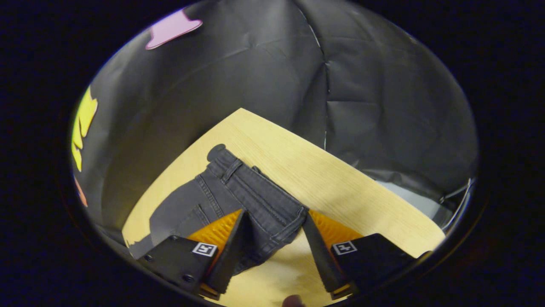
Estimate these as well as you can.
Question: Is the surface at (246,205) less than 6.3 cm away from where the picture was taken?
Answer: no

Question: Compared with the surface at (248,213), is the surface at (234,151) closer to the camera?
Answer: no

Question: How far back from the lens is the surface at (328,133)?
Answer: around 68 cm

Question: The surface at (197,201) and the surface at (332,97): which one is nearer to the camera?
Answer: the surface at (197,201)

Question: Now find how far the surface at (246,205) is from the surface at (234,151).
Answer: around 13 cm

